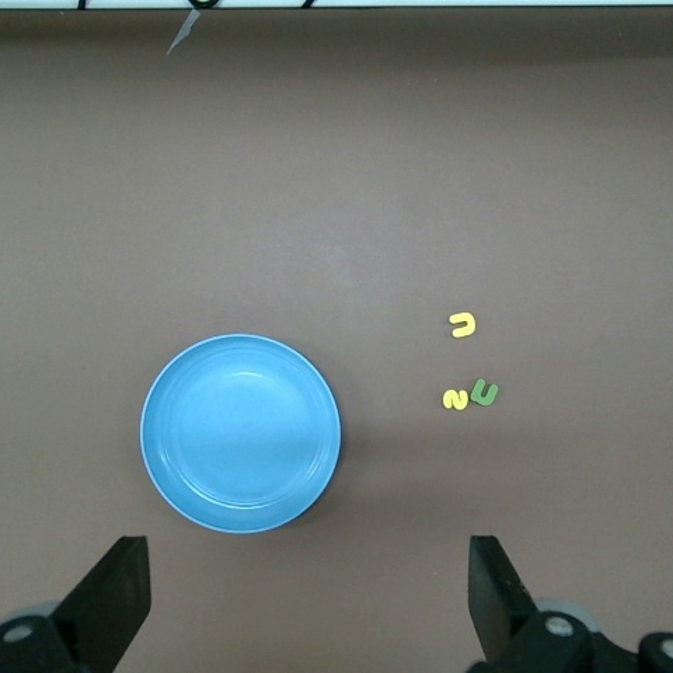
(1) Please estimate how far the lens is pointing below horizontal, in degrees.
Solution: 88
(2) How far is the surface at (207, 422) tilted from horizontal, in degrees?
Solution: 2
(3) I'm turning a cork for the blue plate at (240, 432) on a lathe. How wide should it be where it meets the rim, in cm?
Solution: 19
